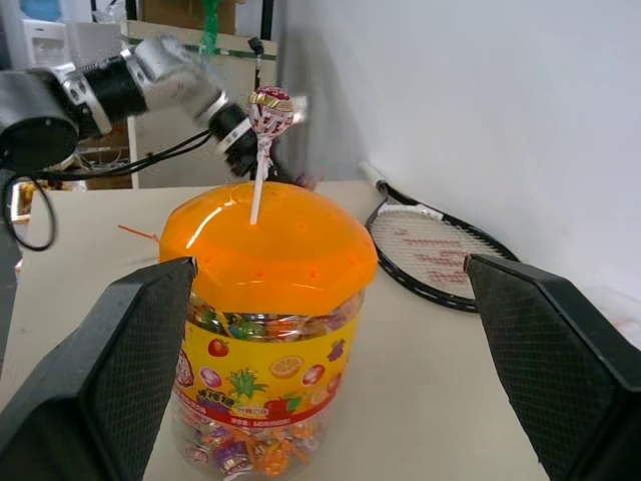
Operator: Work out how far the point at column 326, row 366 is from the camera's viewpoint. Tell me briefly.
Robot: 0.275m from the camera.
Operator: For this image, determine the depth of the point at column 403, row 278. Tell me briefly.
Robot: It's roughly 0.610m from the lens.
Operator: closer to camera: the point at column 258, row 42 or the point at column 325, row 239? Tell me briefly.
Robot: That's the point at column 325, row 239.
